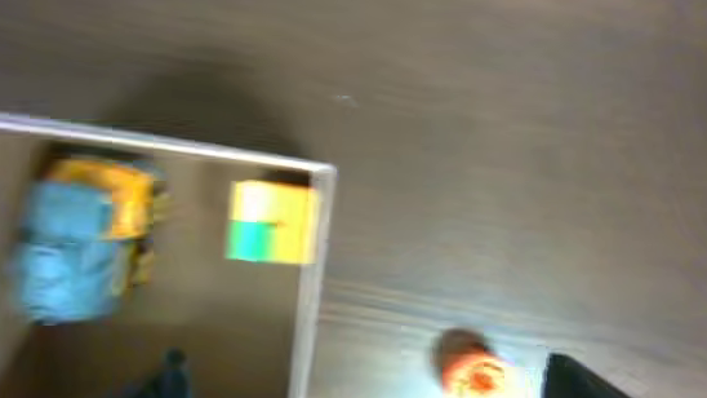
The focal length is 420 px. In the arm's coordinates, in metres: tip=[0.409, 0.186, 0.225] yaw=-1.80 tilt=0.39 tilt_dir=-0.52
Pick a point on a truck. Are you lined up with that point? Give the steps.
Truck: at (83, 241)
Spot straight below the gripper: (322, 256)
Offset right in the picture ≈ -0.142 m
Offset up in the picture ≈ 0.018 m
Picture right, in the arm's axes = (cos(yaw), sin(yaw)) = (cos(-1.80), sin(-1.80)) = (-0.227, -0.974)
Picture up, in the arm's axes = (-sin(yaw), cos(yaw)) = (0.974, -0.227)
Move = offset right · picture right + offset up · picture up = -0.142 · (-0.227, -0.974) + 0.018 · (0.974, -0.227) = (0.050, 0.134) m
New position = tip + move = (0.409, 0.186) + (0.050, 0.134) = (0.459, 0.320) m
Length of the move = √(0.050² + 0.134²) = 0.143 m
Lined up (within 0.02 m)? 0.143 ≥ 0.02, so no
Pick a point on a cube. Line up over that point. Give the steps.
Cube: at (274, 221)
Spot straight below the gripper: (322, 256)
Offset right in the picture ≈ -0.033 m
Offset up in the picture ≈ 0.028 m
Picture right, in the arm's axes = (cos(yaw), sin(yaw)) = (cos(-1.80), sin(-1.80)) = (-0.227, -0.974)
Picture up, in the arm's axes = (-sin(yaw), cos(yaw)) = (0.974, -0.227)
Move = offset right · picture right + offset up · picture up = -0.033 · (-0.227, -0.974) + 0.028 · (0.974, -0.227) = (0.035, 0.026) m
New position = tip + move = (0.409, 0.186) + (0.035, 0.026) = (0.444, 0.212) m
Length of the move = √(0.035² + 0.026²) = 0.044 m
Already lined up (within 0.02 m)? 0.044 ≥ 0.02, so no
